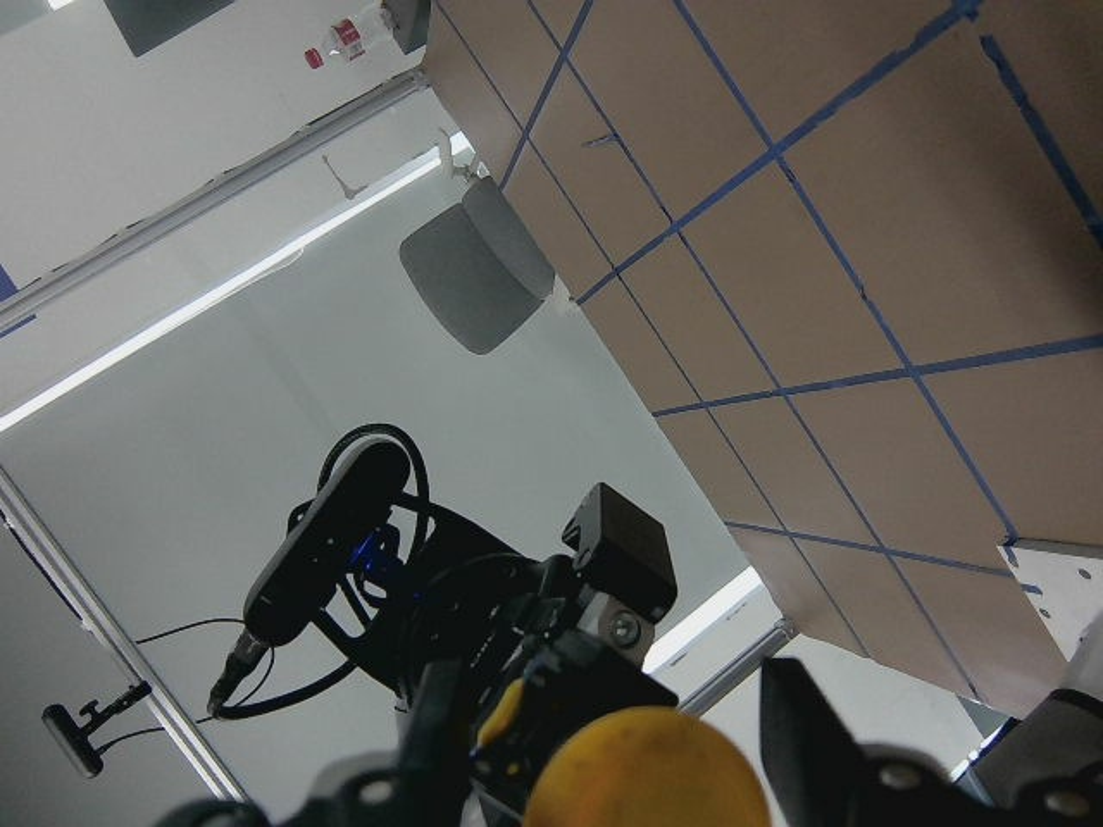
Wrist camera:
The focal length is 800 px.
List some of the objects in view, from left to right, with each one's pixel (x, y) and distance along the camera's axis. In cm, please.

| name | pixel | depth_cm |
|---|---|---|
| clear plastic bottle | [348, 38] | 138.2 |
| gray chair | [478, 269] | 226.7 |

